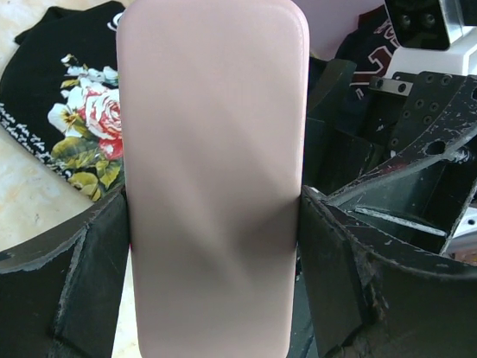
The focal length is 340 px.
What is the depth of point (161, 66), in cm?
11.5
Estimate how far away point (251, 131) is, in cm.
12.1
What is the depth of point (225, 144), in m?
0.12
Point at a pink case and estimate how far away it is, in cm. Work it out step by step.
Pixel: (214, 63)
Edge pixels: (125, 175), (301, 175)
Span in pixels = 301 − 125 = 176 px
Actual span ≈ 6.5 cm
Depth = focal length × actual span / span in pixels = 340 × 6.5 / 176 = 12.6 cm
